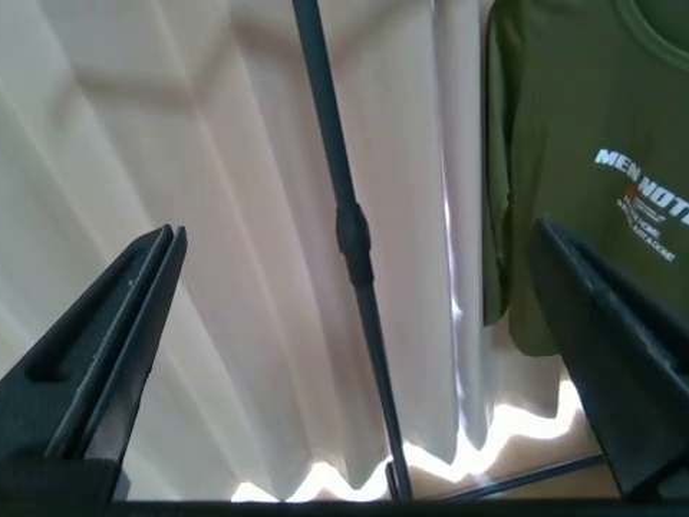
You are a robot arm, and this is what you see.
Check whether the distance from the camera to the point at (445, 484) exceeds 3000 mm.
=> no
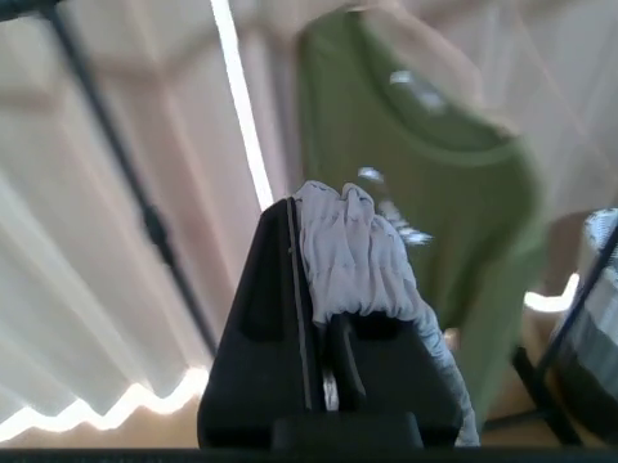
Check whether the distance from the camera to the point at (65, 228) exceeds 2000 mm.
=> no
